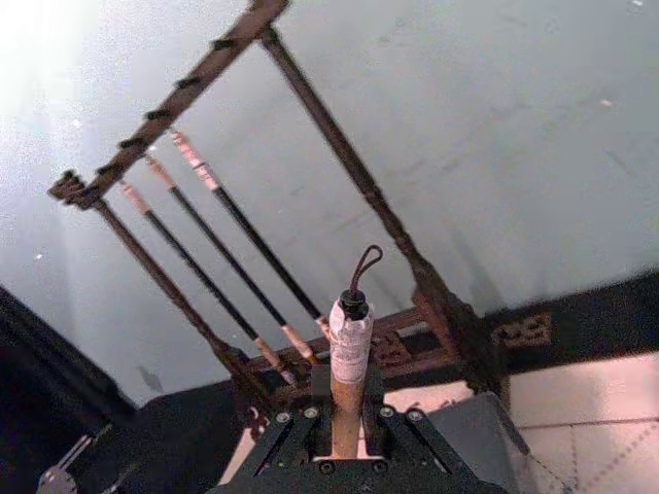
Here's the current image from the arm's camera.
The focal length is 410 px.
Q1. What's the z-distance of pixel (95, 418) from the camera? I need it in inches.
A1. about 35.3 in

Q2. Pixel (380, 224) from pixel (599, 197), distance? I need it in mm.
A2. about 196 mm

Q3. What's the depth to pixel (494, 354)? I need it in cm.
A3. about 34.2 cm

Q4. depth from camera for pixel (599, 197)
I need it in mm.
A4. about 333 mm

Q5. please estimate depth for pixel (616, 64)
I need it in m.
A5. about 0.282 m

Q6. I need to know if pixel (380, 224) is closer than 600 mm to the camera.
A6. yes

